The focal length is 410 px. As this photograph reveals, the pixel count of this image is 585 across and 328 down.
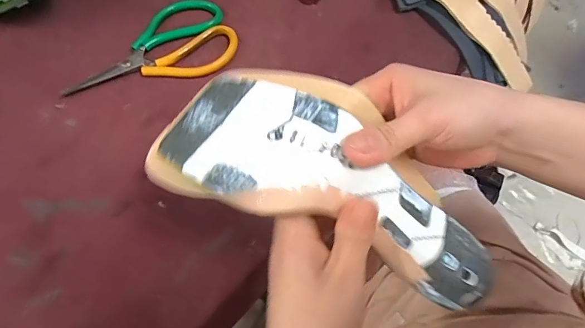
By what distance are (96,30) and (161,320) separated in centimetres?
33.6

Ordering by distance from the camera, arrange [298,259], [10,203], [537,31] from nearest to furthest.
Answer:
[298,259] < [10,203] < [537,31]

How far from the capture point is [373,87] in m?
0.262

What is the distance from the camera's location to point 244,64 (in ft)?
1.538

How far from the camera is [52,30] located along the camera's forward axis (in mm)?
473

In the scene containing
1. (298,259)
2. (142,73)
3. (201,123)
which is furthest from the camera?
(142,73)

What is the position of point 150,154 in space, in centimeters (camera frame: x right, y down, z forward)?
(-9.3, -0.6, 27.0)

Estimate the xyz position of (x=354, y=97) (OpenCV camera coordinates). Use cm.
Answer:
(3.9, -4.2, 26.0)

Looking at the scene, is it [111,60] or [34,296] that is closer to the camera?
[34,296]

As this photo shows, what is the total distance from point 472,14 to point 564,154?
0.271m

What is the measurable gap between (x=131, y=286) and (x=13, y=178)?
0.562 ft

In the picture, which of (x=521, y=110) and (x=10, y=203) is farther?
(x=10, y=203)

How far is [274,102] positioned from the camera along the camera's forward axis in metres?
0.261

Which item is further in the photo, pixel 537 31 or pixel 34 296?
pixel 537 31

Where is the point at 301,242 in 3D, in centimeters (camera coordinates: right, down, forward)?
(0.5, 4.6, 24.0)

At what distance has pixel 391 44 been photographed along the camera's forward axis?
486 mm

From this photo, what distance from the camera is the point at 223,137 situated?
256mm

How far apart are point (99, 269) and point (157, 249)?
52mm

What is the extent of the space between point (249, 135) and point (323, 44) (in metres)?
0.265

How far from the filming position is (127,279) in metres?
0.364

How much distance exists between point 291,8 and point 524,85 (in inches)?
11.58

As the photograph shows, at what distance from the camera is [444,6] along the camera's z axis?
479mm

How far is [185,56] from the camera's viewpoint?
46.1cm
